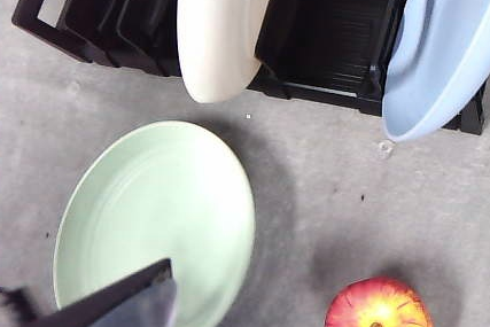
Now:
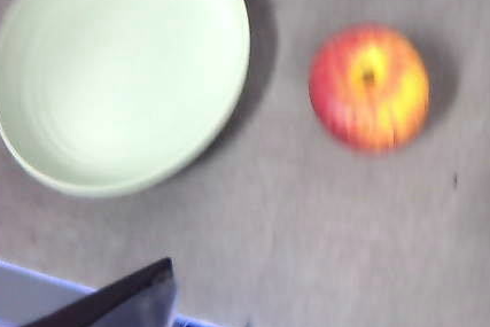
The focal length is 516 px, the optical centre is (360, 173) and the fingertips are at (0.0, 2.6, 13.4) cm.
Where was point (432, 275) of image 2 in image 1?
out of view
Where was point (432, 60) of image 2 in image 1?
[439, 282]
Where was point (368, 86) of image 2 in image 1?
out of view
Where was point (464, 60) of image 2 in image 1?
[467, 286]
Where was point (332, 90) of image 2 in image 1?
out of view
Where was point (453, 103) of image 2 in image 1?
out of view
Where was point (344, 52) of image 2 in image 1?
[356, 305]
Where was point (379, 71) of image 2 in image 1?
[386, 325]
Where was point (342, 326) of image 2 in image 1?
out of view
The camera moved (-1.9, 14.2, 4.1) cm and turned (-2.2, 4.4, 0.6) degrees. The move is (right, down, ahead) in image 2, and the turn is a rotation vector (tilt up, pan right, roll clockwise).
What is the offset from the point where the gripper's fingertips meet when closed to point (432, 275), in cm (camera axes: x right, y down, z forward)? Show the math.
Match in image 1: out of view, so can't triangulate
Estimated depth ≈ 32.1 cm
Right of the camera = (x − centre x) × depth ÷ focal length = (432 − 360) × 32.1 ÷ 516 = 4.5 cm
Down from the camera = (y − centre y) × depth ÷ focal length = (275 − 173) × 32.1 ÷ 516 = 6.3 cm
Offset = (right, down, depth) − fingertips = (4.5, 6.3, 32.1) − (0.0, 2.6, 13.4) = (4.5, 3.7, 18.7) cm
Between the fingers? no
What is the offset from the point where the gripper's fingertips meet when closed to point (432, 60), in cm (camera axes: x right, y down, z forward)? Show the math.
Match in image 1: (439, 282)
Lens distortion: small
With the camera's turn undone = (439, 282) rotated by (2.2, -4.4, -0.6) degrees = (399, 260)
Disparity in y = 260 − 60 = 200 px
Pixels from centre = 260 − 173 = 87 px
Depth = (focal length × move down − pixels from centre × move ahead) ÷ disparity = (516 × 14.2 − 87 × 4.1) ÷ 200 = (7327.2 − 356.7) ÷ 200 = 6970.5 ÷ 200 = 34.9 cm
Right of the camera = (x − centre x) × depth ÷ focal length = (432 − 360) × 34.9 ÷ 516 = 4.9 cm
Down from the camera = (y − centre y) × depth ÷ focal length = (60 − 173) × 34.9 ÷ 516 = -7.6 cm
Offset = (right, down, depth) − fingertips = (4.9, -7.6, 34.9) − (0.0, 2.6, 13.4) = (4.9, -10.2, 21.5) cm
Between the fingers? no
